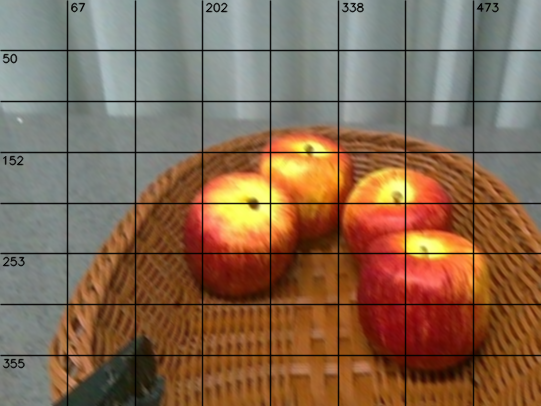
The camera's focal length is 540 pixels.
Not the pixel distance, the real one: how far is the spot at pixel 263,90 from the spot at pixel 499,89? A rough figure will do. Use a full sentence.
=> distance from the spot at pixel 263,90 to the spot at pixel 499,89 is roughly 29cm
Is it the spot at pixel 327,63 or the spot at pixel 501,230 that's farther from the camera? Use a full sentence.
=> In this photo, of the spot at pixel 327,63 and the spot at pixel 501,230, the more distant one is the spot at pixel 327,63.
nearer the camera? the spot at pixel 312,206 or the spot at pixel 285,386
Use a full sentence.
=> Measured from the camera, the closer of the spot at pixel 312,206 and the spot at pixel 285,386 is the spot at pixel 285,386.
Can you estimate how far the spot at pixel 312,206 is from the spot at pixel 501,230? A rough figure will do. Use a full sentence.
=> From the spot at pixel 501,230 to the spot at pixel 312,206 it is 12cm.
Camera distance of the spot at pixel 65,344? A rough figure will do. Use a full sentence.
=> The estimated depth of the spot at pixel 65,344 from the camera is 23cm.
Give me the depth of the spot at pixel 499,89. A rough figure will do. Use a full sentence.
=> The distance between the lens and the spot at pixel 499,89 is 64cm.
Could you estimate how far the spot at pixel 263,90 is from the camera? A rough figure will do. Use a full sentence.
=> In camera coordinates, the spot at pixel 263,90 has a depth of 67cm.
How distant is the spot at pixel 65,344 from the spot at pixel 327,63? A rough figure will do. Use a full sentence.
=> The spot at pixel 327,63 and the spot at pixel 65,344 are 52cm apart.
